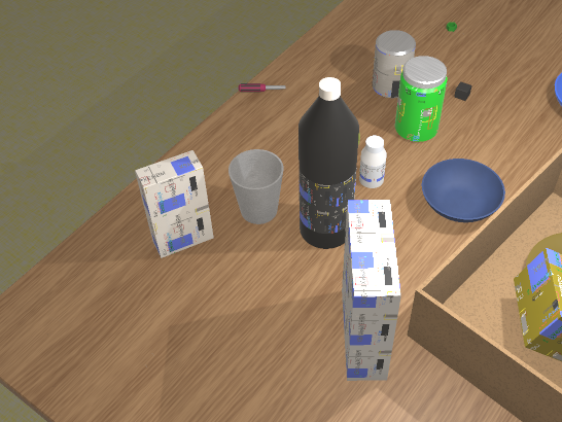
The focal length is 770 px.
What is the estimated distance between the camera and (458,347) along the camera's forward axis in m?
1.063

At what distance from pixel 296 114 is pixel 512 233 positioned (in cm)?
46.3

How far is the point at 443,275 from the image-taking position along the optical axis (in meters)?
1.097

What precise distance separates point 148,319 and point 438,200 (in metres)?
0.527

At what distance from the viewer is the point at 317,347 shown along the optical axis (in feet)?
3.741

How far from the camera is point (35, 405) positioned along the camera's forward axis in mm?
1092

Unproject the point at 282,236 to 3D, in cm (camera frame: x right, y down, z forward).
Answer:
(0.3, 4.2, 127.9)

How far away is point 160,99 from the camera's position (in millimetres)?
2618

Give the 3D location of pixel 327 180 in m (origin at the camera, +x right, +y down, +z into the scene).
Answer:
(0.069, -0.045, 1.134)

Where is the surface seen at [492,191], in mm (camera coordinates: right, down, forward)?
(359, -32, 1304)

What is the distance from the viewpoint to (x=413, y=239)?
1.267 m

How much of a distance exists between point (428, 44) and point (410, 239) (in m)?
0.519

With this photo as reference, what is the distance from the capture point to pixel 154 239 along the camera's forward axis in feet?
4.059

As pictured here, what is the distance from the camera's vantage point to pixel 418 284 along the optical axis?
3.965ft

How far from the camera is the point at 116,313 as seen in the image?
3.902 feet
